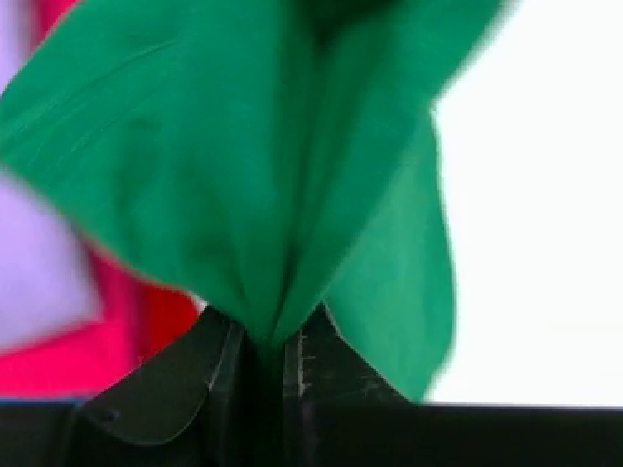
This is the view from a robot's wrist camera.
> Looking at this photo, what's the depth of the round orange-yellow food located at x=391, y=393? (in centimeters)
No round orange-yellow food in view.
